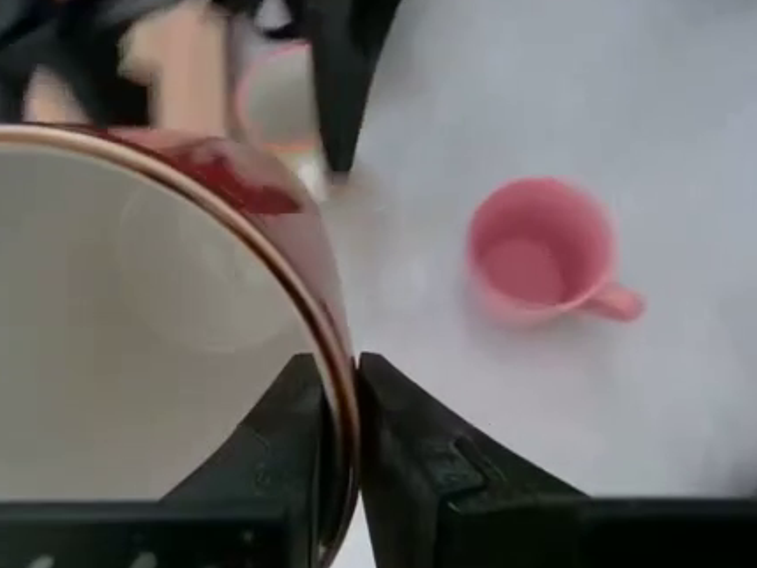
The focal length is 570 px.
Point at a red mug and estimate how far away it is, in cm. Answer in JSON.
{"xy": [540, 233], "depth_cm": 41.9}
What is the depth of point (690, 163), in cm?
44.2
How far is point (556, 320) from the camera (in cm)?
43.2
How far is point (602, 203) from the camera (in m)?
0.448
